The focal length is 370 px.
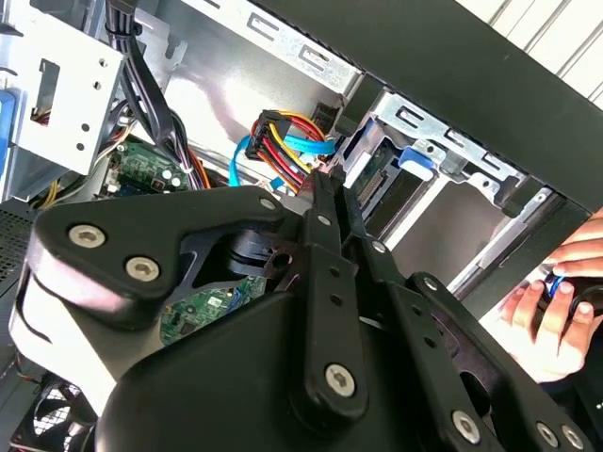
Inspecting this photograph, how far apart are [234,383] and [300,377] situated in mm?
11

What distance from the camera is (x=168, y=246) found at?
79 mm

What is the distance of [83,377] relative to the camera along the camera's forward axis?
0.217ft

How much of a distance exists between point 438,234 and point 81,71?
0.772ft

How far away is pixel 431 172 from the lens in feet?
0.57

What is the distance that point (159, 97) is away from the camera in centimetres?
19.6

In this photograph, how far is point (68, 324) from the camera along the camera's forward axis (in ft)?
0.22

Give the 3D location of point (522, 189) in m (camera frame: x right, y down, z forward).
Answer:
(0.105, -0.016, 0.175)

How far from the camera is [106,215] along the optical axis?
0.08m

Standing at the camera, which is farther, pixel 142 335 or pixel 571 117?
pixel 571 117

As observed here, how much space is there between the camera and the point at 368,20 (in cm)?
13.5

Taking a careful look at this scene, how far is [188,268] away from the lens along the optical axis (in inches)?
3.80

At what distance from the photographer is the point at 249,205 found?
0.11m

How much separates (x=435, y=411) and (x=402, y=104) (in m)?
0.12

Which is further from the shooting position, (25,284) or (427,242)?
(427,242)

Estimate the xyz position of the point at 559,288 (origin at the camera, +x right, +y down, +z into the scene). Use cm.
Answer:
(26.7, 6.7, 38.0)

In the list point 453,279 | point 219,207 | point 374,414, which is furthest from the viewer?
point 453,279

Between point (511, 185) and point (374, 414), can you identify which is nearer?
point (374, 414)

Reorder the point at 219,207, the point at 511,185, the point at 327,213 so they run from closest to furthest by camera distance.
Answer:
the point at 219,207 → the point at 327,213 → the point at 511,185

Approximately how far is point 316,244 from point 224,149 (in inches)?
10.03

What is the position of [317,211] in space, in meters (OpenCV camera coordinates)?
(0.006, -0.004, 0.129)

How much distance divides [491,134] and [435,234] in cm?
12.7

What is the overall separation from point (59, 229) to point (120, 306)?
0.75 inches
